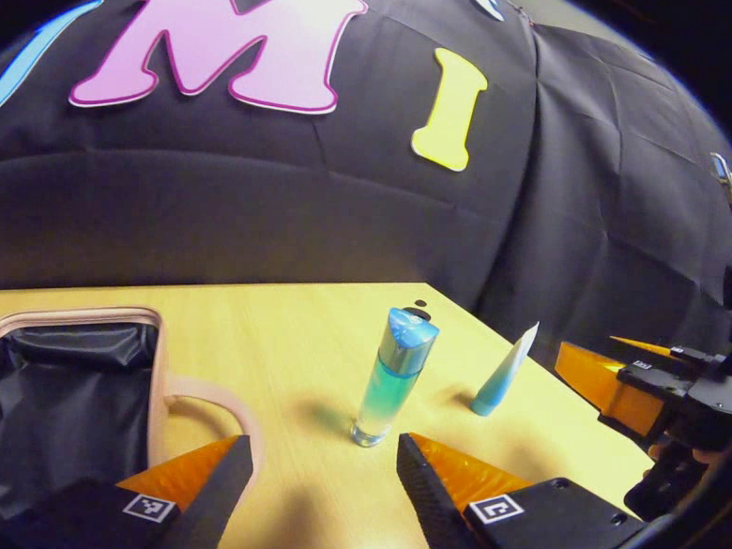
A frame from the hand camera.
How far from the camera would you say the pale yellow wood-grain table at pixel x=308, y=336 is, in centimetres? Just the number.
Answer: 36.6
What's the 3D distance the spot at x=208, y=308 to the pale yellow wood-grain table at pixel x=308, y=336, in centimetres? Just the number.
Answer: 14.1
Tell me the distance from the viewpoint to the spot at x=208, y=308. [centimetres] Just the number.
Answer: 35.6
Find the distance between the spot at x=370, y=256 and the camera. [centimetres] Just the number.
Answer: 50.6
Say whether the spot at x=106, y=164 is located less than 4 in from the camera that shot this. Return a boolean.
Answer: False
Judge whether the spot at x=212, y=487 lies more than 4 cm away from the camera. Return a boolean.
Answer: True
